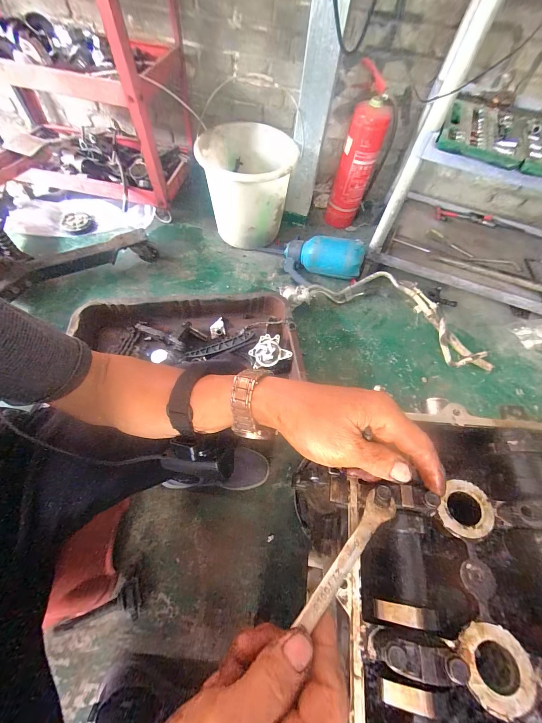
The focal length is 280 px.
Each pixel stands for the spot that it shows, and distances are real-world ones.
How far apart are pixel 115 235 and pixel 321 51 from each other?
88.1 centimetres

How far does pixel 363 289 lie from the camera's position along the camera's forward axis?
100.3 cm

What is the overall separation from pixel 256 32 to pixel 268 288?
0.749 m

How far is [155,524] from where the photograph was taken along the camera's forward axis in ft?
2.096

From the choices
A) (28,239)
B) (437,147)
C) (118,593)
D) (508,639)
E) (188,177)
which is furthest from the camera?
(188,177)

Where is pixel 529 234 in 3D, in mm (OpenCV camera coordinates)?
(972, -476, 1042)

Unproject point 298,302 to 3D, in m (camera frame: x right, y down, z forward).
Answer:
(0.090, -0.194, 0.917)

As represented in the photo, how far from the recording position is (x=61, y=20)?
868 mm

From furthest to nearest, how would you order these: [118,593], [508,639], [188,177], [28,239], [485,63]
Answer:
[188,177], [28,239], [485,63], [118,593], [508,639]

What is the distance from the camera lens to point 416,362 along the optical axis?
91.9 centimetres

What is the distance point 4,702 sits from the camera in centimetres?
30.0

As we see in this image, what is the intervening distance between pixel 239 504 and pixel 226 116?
4.549 ft

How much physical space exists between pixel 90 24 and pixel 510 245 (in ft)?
5.268

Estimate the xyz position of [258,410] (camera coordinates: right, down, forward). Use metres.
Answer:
(-0.010, 0.038, 0.216)

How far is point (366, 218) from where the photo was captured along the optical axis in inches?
46.26

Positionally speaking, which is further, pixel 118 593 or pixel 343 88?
pixel 343 88

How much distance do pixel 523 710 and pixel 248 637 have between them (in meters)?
0.163

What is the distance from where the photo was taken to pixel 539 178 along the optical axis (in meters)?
0.656

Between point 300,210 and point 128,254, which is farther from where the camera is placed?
point 300,210

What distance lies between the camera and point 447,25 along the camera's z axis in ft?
2.668

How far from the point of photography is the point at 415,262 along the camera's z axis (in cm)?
97.4

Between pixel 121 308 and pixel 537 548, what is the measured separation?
92.9cm
